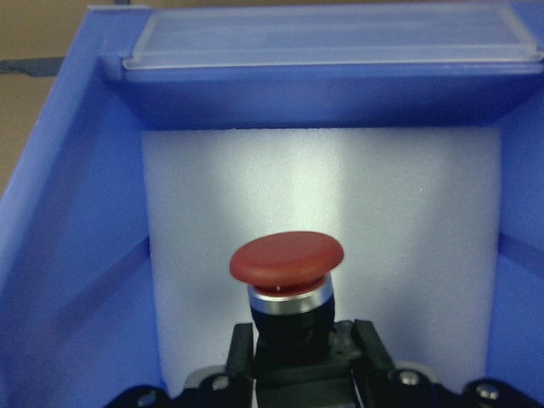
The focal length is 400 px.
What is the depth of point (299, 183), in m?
0.199
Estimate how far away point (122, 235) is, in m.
0.172
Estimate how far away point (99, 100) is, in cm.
14.7
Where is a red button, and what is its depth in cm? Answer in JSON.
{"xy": [287, 261], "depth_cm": 13.6}
